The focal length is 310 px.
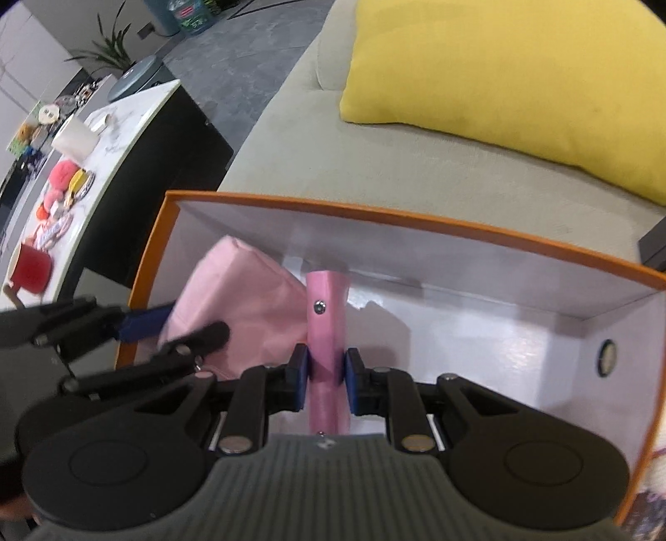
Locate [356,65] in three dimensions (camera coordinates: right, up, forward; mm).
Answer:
(27, 213, 255)

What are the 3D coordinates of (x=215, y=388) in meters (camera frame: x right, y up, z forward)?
(-0.033, -0.031, 0.083)

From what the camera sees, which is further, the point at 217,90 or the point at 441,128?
the point at 217,90

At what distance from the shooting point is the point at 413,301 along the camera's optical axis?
0.731 feet

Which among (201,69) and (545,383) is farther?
(201,69)

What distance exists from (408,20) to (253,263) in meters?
0.266

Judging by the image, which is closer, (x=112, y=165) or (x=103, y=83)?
(x=112, y=165)

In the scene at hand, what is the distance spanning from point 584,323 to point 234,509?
23.9 centimetres

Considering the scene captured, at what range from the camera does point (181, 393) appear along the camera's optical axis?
0.076m

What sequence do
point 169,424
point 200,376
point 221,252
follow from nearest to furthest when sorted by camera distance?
1. point 169,424
2. point 200,376
3. point 221,252

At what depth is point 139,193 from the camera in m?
0.559

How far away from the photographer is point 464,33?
0.188 metres

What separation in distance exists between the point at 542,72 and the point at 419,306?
0.227 meters

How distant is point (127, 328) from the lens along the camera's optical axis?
148 mm

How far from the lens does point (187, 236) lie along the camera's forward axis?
0.618 feet

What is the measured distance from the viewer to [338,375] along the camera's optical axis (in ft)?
0.421

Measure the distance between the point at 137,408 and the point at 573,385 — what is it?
0.244 meters

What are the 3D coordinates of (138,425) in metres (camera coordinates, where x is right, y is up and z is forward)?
(-0.043, -0.032, 0.056)

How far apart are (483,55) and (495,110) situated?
5.2 cm

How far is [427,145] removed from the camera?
27.2cm

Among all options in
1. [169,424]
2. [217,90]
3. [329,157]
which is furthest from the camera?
[217,90]

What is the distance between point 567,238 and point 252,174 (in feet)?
1.096

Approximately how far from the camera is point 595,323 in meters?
0.158
